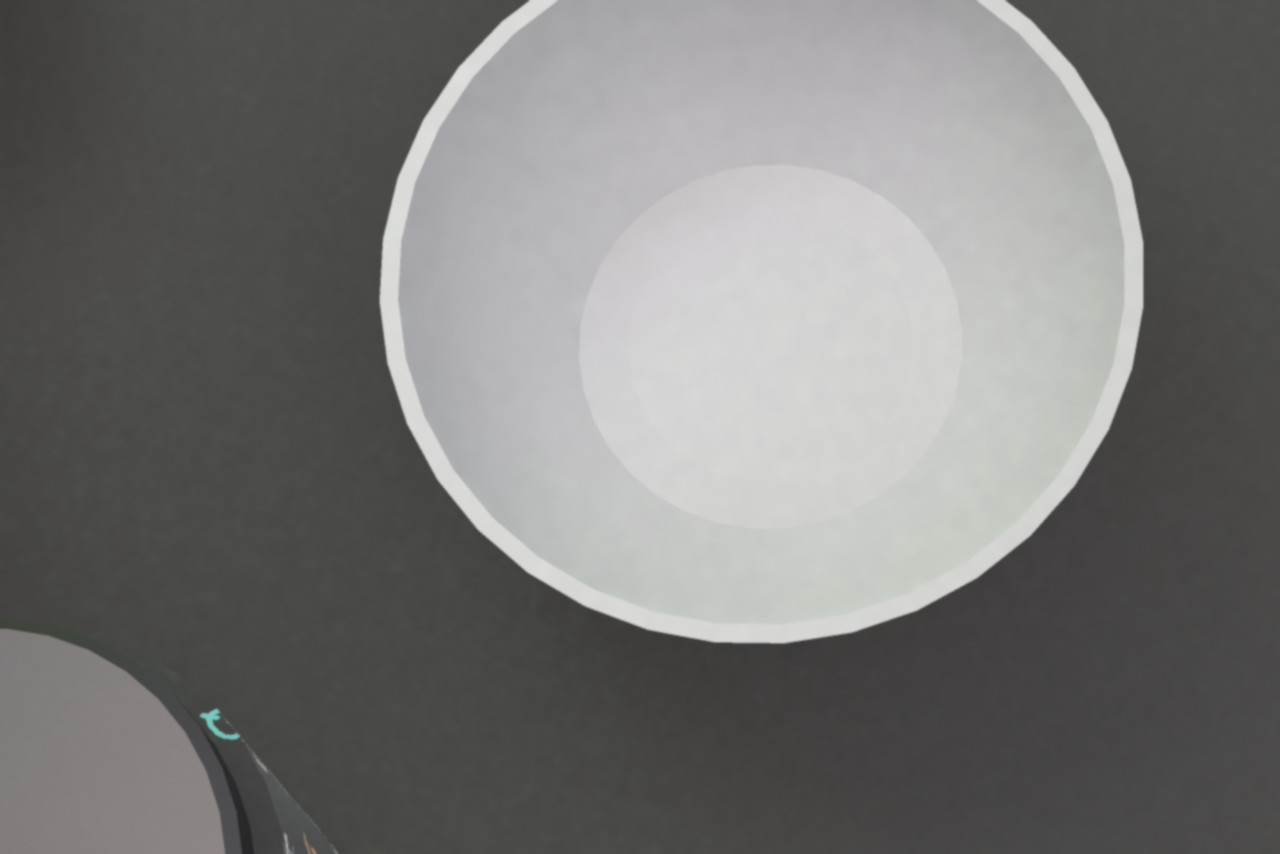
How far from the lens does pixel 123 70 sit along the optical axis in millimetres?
680

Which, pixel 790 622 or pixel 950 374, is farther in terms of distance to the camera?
pixel 950 374

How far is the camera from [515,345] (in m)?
0.644

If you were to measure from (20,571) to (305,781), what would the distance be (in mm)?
64

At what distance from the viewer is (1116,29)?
66.7cm

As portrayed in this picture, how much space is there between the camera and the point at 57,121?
0.678 metres

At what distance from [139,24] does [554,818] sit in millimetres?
166

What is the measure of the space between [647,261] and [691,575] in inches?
2.43

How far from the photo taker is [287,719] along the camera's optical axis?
642 millimetres

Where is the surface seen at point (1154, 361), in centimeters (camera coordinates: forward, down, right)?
(64.8, -1.1, 8.9)

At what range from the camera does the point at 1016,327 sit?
0.639m

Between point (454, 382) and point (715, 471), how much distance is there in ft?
0.161

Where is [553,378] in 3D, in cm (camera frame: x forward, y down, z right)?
(64.7, -0.8, -1.5)

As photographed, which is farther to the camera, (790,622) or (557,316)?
(557,316)

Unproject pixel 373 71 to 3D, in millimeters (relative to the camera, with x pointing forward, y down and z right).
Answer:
(676, -64, -48)

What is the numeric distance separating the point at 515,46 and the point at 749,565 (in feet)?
0.315

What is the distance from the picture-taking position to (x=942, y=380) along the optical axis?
0.645 m

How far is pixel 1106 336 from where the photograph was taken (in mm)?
613

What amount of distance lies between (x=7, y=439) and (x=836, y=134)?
15.5cm

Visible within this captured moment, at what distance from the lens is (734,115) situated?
65.6 centimetres
